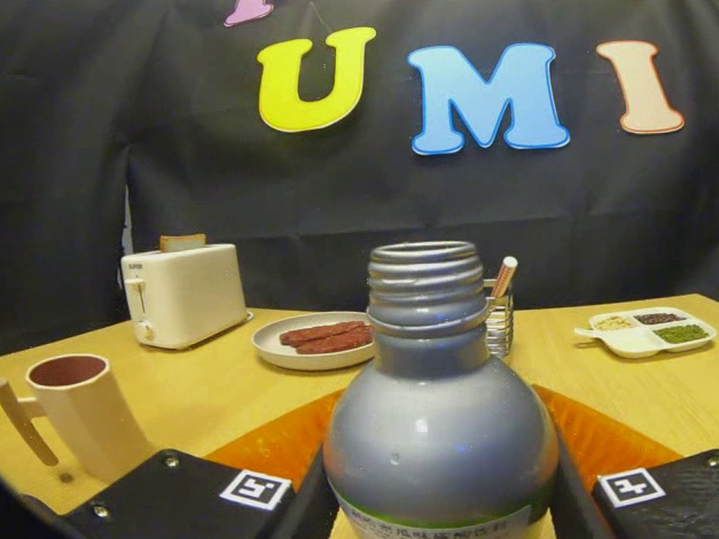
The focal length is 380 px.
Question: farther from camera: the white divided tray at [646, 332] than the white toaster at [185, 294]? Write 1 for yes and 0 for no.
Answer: 0

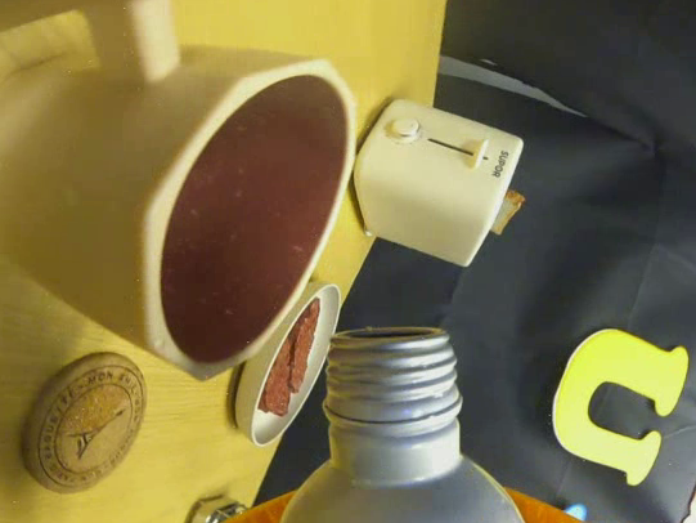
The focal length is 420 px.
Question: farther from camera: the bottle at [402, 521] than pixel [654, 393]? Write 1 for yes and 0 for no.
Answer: 0

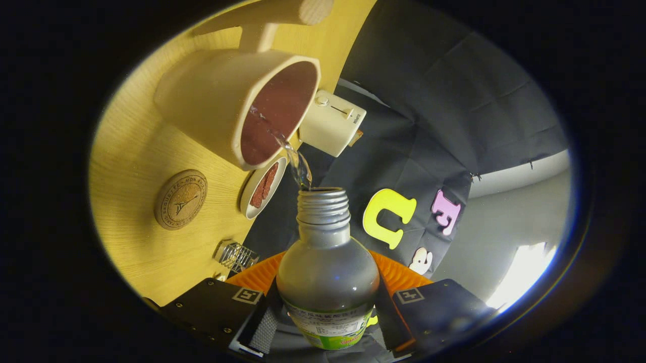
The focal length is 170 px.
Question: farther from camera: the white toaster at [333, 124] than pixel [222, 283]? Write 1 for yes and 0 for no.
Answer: 1

